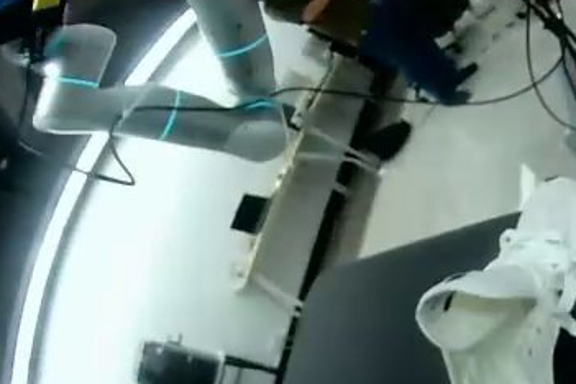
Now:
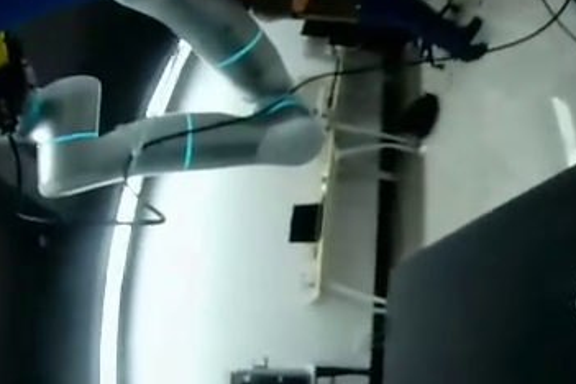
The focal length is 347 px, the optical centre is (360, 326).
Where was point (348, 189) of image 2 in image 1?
[300, 191]
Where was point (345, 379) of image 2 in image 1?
[252, 373]
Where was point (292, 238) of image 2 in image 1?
[234, 226]
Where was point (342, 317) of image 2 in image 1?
[262, 313]
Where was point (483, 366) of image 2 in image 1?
[370, 374]
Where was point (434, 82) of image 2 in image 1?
[412, 113]
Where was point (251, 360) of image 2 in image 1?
[167, 334]
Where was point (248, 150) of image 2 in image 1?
[219, 137]
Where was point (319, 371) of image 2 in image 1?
[228, 359]
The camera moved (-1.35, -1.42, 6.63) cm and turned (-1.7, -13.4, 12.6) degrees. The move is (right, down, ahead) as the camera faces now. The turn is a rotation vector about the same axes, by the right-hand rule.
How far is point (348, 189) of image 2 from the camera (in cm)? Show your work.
Match in image 1: (300, 191)
Lens distortion: too large to triangulate
Estimated depth ≈ 324.9 cm
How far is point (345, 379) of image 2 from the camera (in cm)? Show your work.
Match in image 1: (252, 373)
Lens distortion: small
With the camera's turn undone = (252, 373) rotated by (1.7, 13.4, -12.6) degrees = (347, 374)
Parallax in y = 374 - 379 = -5 px, too small to triangulate
Estimated depth ≈ 311.7 cm
